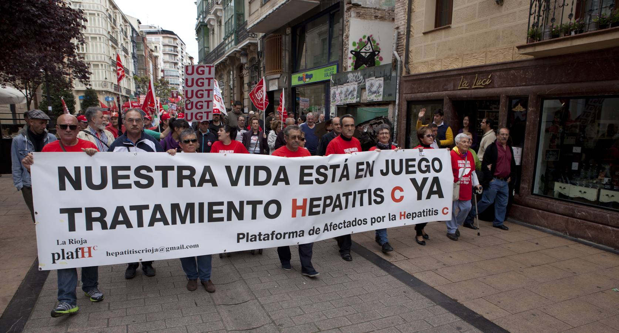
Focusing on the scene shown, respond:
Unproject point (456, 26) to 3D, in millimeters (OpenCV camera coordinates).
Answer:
(3328, -3165, 8695)

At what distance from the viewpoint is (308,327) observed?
3.59 m

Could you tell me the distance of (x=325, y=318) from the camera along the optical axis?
375 centimetres

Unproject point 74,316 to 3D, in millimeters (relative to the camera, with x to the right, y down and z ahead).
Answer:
(-2231, 1425, 3654)

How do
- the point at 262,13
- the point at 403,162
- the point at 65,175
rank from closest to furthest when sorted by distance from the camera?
the point at 65,175 < the point at 403,162 < the point at 262,13

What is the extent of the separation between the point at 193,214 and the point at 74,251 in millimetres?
1151

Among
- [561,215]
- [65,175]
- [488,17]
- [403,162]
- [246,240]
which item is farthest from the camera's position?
[488,17]

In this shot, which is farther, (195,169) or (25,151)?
(25,151)

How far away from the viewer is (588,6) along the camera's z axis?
6.32 metres

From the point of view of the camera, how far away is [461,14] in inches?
336

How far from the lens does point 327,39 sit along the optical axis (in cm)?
1568

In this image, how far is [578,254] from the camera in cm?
575

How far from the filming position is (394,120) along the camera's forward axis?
10969 millimetres

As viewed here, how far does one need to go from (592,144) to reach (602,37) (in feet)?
6.29

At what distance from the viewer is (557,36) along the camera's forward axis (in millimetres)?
6324

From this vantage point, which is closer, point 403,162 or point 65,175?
point 65,175

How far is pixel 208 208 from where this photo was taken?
4.25 meters

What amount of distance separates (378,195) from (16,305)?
4236 millimetres

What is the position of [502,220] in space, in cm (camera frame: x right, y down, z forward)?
(354, 99, 705)

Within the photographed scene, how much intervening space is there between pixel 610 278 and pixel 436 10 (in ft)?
23.6

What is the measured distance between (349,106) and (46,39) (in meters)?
8.91

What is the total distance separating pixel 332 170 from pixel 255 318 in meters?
1.99

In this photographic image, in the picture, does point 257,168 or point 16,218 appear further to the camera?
point 16,218
